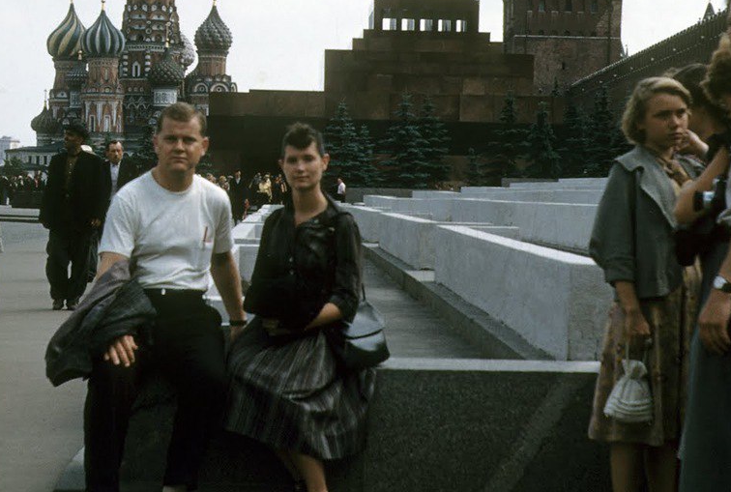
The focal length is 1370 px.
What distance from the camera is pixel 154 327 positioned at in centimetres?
478

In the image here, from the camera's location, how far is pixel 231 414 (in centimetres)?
476

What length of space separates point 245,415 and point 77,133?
24.5ft

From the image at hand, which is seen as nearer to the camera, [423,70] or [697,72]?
[697,72]

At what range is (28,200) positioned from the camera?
6374 centimetres

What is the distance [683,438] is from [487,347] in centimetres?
442

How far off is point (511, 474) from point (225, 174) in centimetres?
6142

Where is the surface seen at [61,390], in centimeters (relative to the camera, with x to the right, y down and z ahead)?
(-180, 86, 806)

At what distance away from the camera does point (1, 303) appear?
13725mm

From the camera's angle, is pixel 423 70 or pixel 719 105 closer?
pixel 719 105

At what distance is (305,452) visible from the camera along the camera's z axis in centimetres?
470

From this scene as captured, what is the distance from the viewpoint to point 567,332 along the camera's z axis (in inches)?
250

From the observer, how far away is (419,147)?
63839 mm

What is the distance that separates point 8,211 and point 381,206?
25741mm

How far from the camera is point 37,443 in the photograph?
21.0ft

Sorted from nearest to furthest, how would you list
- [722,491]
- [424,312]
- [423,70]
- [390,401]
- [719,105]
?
1. [722,491]
2. [719,105]
3. [390,401]
4. [424,312]
5. [423,70]

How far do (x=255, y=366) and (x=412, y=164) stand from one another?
194 feet

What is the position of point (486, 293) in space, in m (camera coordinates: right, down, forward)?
(0.80, 0.31, 9.03)

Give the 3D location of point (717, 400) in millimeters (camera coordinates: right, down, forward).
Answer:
(872, 383, 3436)

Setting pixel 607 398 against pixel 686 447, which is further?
pixel 607 398

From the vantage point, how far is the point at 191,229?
4895 mm

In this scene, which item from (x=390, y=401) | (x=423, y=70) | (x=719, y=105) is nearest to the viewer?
(x=719, y=105)

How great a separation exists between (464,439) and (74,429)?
2.55 metres
